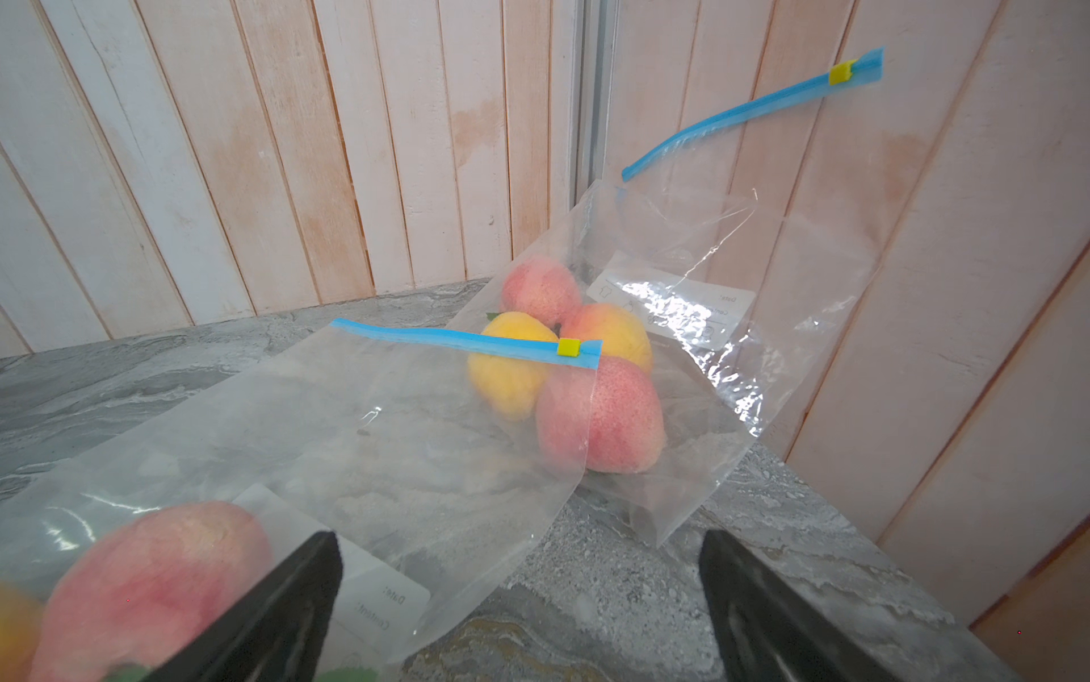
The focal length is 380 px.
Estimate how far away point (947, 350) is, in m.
0.203
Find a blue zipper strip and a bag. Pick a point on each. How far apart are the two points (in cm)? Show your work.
Blue zipper strip: pixel (812, 88), depth ≈ 23.5 cm
Bag: pixel (372, 436), depth ≈ 29.6 cm
Gap across the image ≈ 36.6 cm
Depth gap = 29.6 − 23.5 = 6.1 cm
Total distance = √(gap across the image² + depth gap²) = √(36.6² + 6.1²) = 37.1 cm
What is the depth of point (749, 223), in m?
0.292
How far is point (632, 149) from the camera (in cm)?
40.6
